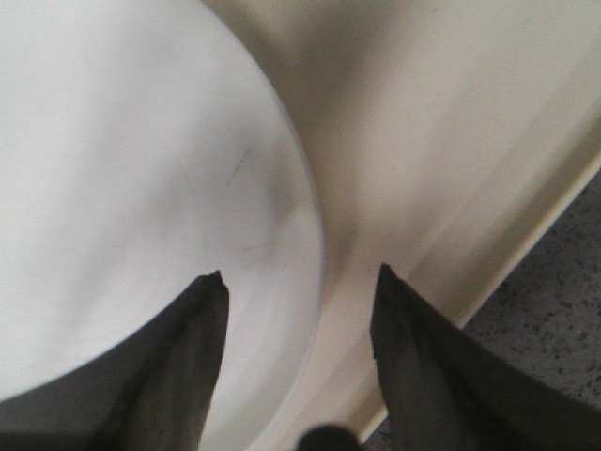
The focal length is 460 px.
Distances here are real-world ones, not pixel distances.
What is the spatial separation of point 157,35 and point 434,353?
115 millimetres

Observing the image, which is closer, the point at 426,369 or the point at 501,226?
the point at 426,369

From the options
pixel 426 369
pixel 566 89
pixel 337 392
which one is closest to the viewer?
pixel 426 369

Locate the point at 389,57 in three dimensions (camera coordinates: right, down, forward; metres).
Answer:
(0.026, -0.043, 0.136)

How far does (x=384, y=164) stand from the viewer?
0.465 feet

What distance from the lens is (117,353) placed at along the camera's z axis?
8.2cm

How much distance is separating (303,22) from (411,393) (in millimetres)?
104

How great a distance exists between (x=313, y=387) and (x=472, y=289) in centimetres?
6.1

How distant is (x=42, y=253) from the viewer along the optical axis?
159mm

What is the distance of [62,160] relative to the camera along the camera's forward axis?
0.500 feet

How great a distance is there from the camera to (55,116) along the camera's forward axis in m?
0.150

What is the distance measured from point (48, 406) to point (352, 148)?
0.338 feet

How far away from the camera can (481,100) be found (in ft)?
0.443

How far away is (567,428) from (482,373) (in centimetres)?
1.6

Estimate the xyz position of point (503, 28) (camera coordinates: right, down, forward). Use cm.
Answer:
(5.7, -4.9, 13.0)

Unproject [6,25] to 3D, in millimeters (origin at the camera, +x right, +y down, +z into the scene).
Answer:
(-93, -56, 146)

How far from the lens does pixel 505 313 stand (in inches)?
5.69

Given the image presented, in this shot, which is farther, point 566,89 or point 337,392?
point 337,392

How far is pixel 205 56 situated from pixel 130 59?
27mm

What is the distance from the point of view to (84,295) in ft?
0.522

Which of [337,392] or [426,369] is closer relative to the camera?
[426,369]

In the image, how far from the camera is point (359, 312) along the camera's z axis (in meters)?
0.150

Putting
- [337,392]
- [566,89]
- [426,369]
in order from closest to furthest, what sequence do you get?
[426,369], [566,89], [337,392]
